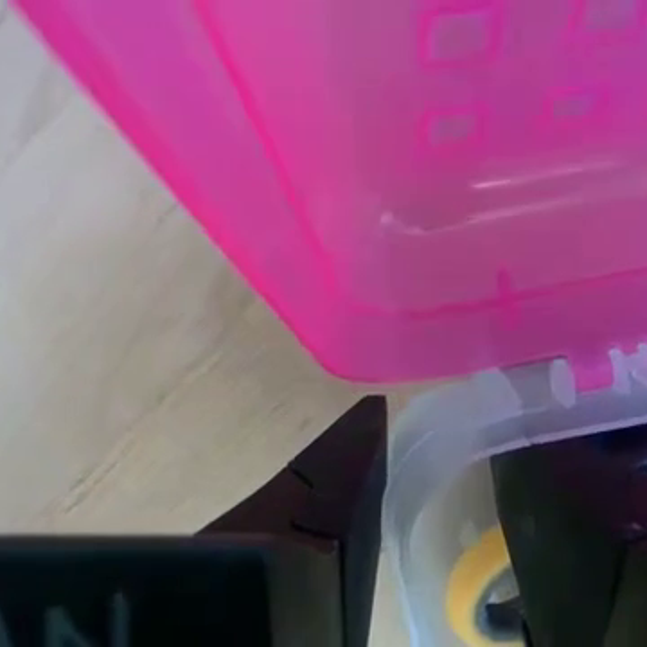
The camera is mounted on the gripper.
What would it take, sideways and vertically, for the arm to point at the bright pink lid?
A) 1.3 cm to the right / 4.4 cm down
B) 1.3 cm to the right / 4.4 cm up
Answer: B
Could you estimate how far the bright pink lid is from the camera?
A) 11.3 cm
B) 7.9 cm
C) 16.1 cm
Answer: A
